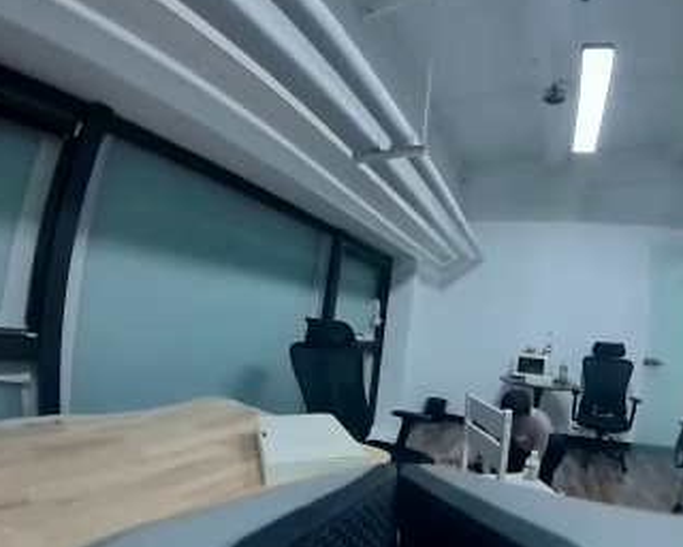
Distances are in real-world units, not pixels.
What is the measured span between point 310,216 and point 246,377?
1.121 meters

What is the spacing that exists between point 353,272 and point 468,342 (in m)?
1.791

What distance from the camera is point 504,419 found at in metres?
0.977

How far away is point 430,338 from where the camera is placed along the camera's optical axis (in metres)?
3.639

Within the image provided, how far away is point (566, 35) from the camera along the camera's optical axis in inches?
67.22

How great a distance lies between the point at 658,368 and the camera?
230.2 cm

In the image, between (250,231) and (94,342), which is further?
(250,231)

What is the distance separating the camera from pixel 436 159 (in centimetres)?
318.9

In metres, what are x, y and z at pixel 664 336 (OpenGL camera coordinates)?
(3.390, -0.590, -2.338)

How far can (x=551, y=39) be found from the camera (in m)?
1.797

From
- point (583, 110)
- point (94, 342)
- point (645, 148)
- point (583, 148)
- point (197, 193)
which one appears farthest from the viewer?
point (645, 148)

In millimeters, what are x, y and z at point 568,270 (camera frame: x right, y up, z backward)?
(2543, 88, -3084)

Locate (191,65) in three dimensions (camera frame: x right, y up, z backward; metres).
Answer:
(-0.593, 0.800, -1.118)

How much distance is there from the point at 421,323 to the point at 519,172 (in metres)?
2.361

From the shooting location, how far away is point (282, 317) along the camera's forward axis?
2.094 meters

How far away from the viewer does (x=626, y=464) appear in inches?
78.00

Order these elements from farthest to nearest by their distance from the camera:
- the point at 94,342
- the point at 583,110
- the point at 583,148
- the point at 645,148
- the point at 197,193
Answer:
the point at 645,148, the point at 583,148, the point at 583,110, the point at 197,193, the point at 94,342

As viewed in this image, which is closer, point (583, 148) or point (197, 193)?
point (197, 193)

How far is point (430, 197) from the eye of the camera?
2405mm

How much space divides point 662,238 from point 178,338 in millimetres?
4524

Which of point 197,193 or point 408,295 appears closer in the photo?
point 197,193

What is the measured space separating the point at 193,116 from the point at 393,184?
1.240 metres

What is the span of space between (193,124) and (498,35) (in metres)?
2.295
